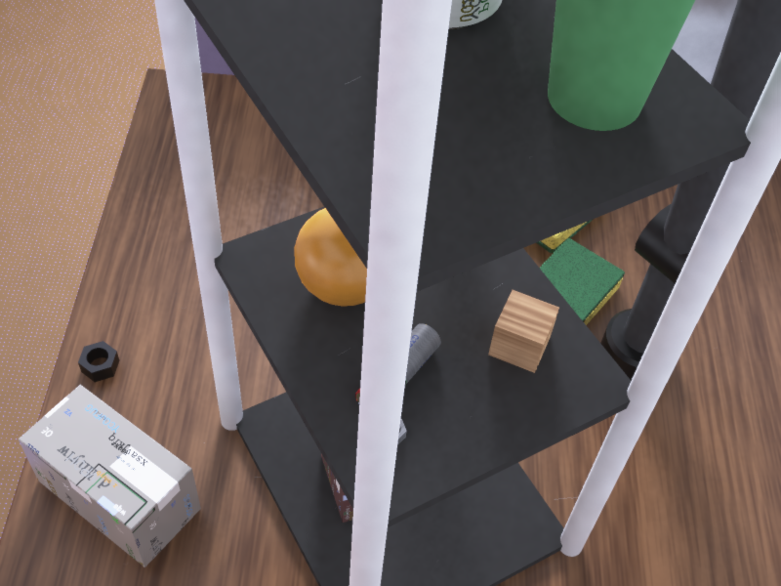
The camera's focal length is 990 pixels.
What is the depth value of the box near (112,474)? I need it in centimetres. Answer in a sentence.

I'd say 80.6 cm.

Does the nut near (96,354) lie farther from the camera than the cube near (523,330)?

yes

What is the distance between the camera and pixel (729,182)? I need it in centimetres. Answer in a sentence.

It's about 50.6 cm away.

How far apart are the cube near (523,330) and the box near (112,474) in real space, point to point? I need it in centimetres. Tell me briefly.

Just about 36.7 cm.

